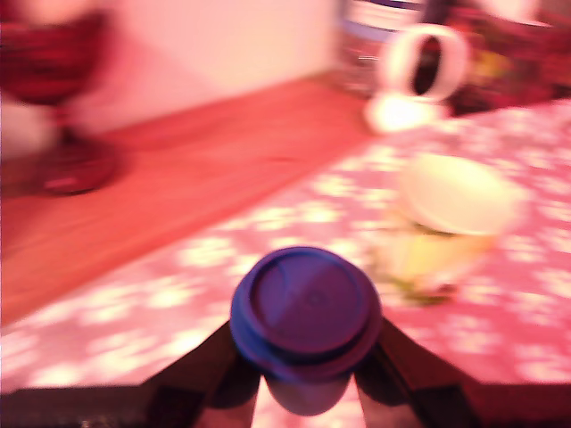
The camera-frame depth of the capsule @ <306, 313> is 83 mm.
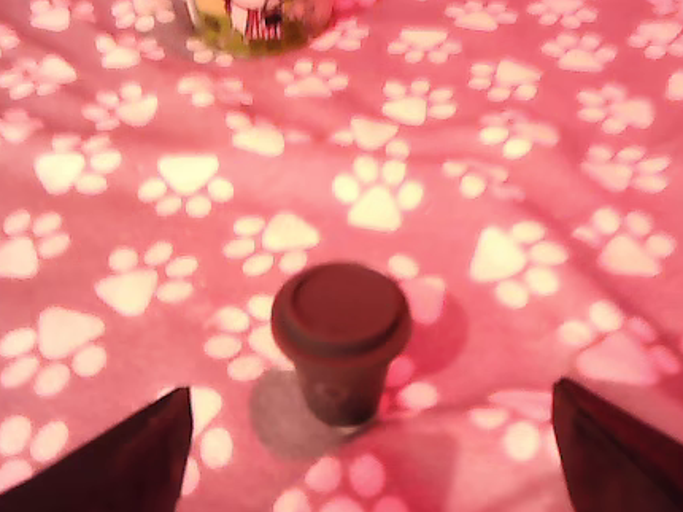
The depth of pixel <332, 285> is 188 mm.
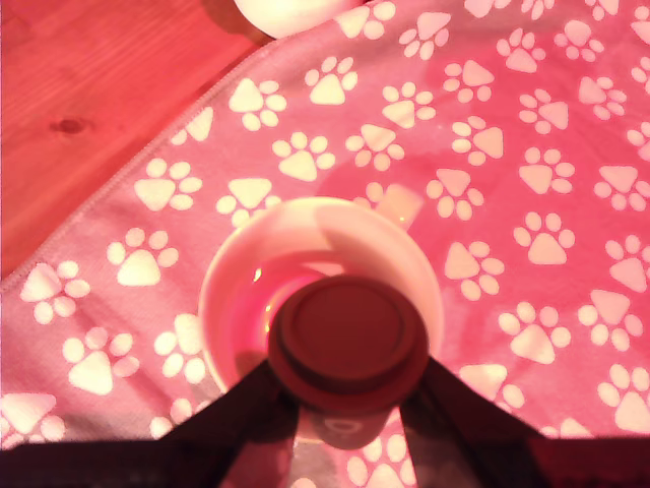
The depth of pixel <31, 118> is 261 mm.
